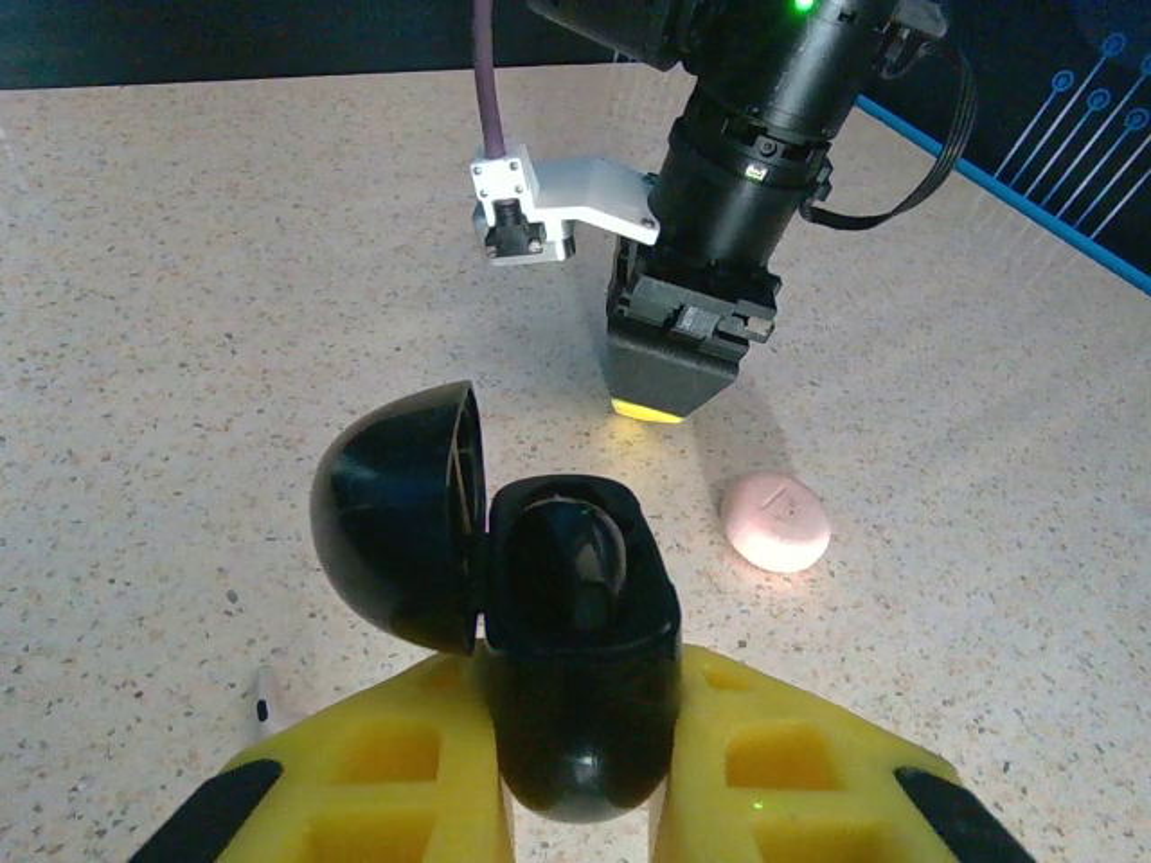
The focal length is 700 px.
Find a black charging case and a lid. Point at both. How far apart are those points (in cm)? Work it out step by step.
Black charging case: at (576, 621), depth ≈ 6.4 cm
Lid: at (405, 513), depth ≈ 6.4 cm
Gap across the image ≈ 1.8 cm
Depth gap = 6.4 − 6.4 = 0.0 cm
Distance = √(gap across the image² + depth gap²) = √(1.8² + 0.0²) = 1.8 cm
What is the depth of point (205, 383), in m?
0.32
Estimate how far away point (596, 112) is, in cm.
59.2
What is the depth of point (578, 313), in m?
0.41
